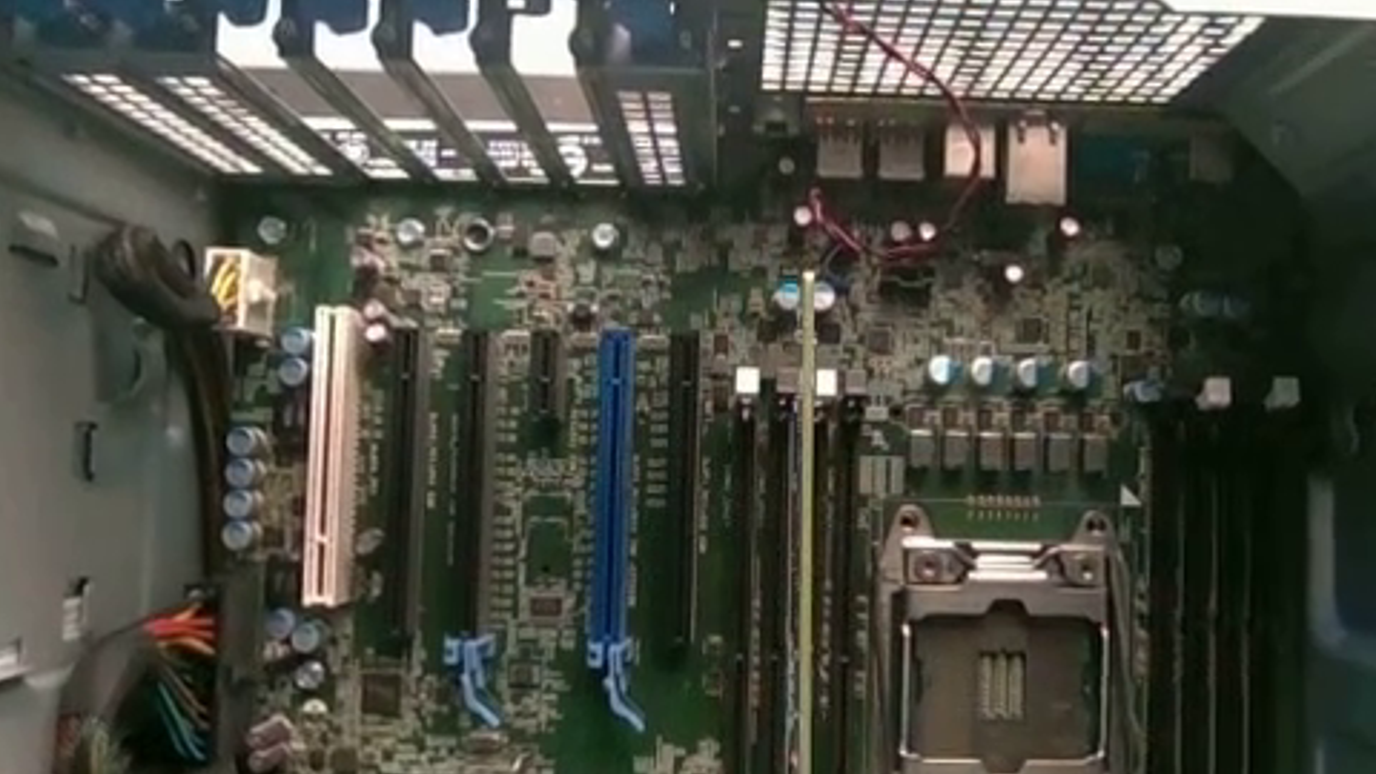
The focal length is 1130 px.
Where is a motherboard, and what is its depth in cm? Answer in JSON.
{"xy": [666, 514], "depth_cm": 33.5}
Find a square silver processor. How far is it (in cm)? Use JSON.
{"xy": [996, 646], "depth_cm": 33.4}
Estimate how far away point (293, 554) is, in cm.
33.4
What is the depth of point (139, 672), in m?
0.277
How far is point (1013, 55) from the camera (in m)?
0.275
